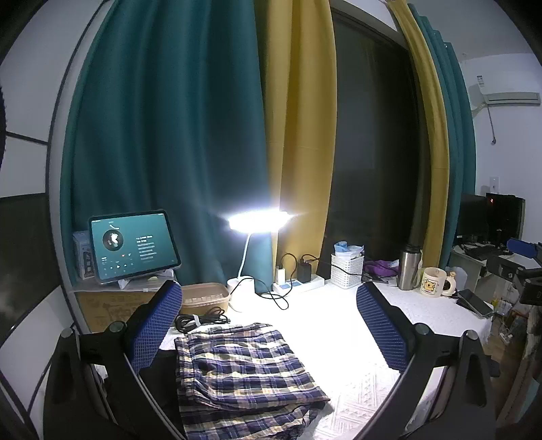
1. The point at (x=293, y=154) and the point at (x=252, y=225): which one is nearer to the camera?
point at (x=252, y=225)
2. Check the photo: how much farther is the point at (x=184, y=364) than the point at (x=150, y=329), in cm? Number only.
22.1
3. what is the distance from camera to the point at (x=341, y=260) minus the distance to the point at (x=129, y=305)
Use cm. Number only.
29.6
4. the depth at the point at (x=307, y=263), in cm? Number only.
70.8
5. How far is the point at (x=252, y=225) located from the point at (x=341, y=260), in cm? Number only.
37.1
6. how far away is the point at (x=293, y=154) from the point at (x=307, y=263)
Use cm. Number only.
36.6
